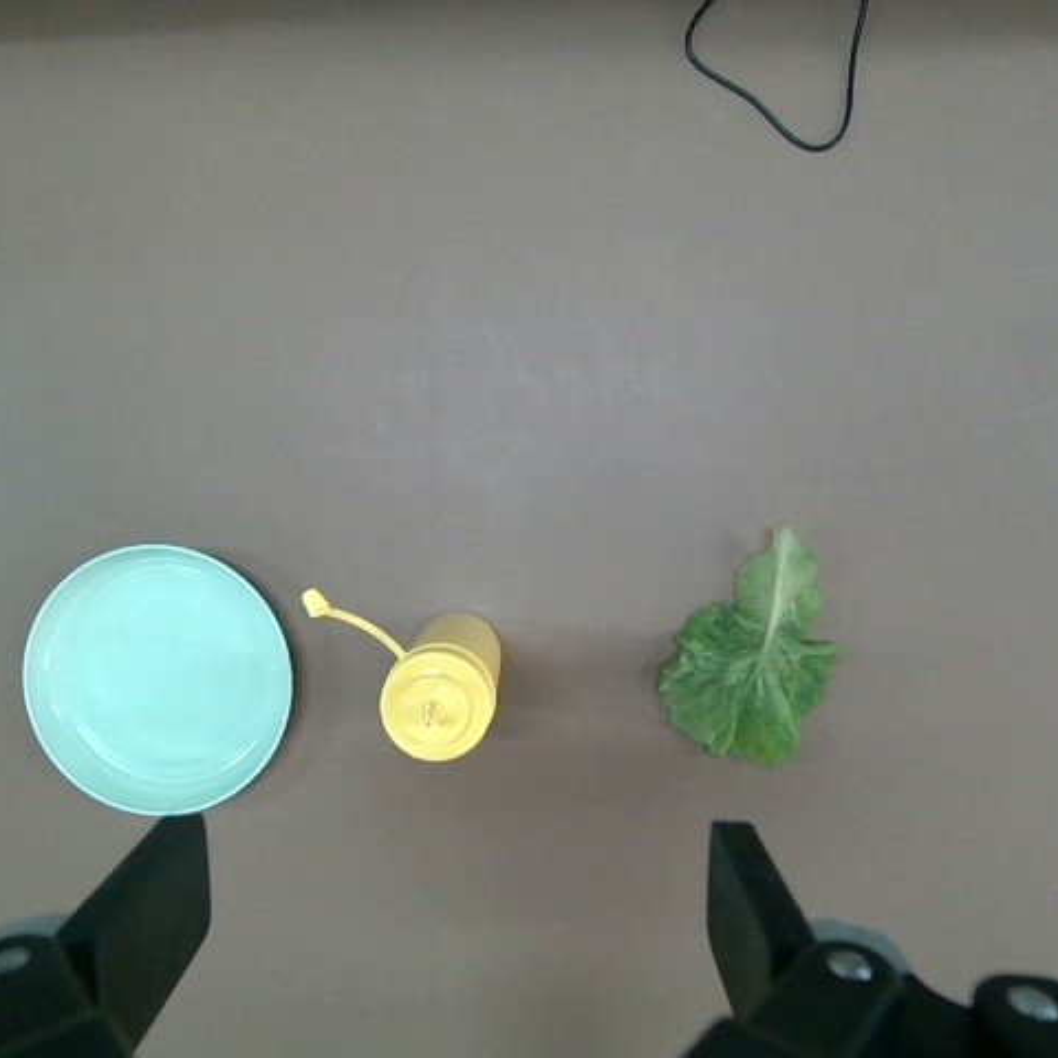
### If you cut the picture in two and binned the half with the green lettuce leaf, which half, right or left, did you bin?
right

### If the camera had to face the green lettuce leaf squarely, which way would it rotate, right or left?
right

